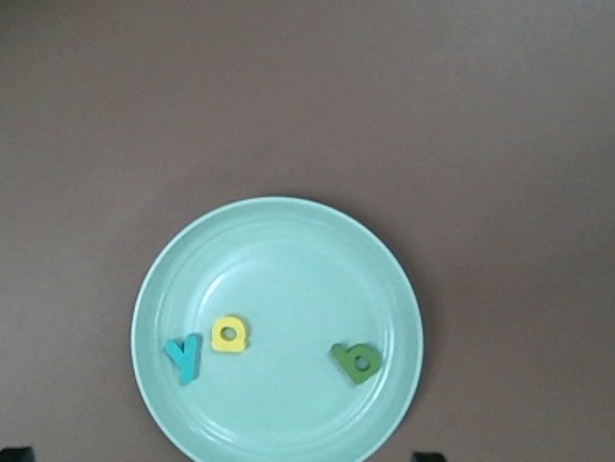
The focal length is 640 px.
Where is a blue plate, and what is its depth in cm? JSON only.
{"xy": [272, 413], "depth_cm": 45.4}
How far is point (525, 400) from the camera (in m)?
0.44
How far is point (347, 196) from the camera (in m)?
0.45
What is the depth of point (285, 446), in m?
0.45
